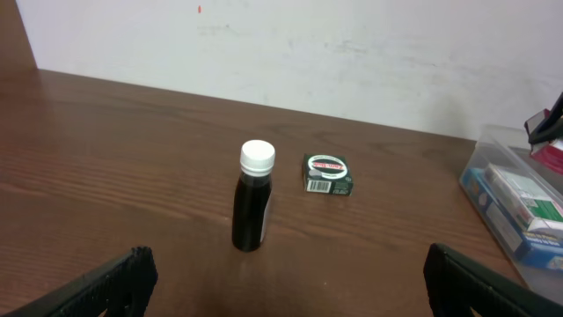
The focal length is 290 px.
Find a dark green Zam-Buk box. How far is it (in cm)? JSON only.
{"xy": [327, 177], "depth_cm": 38.1}
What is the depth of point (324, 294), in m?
0.265
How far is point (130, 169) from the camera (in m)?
0.376
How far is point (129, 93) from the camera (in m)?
0.574
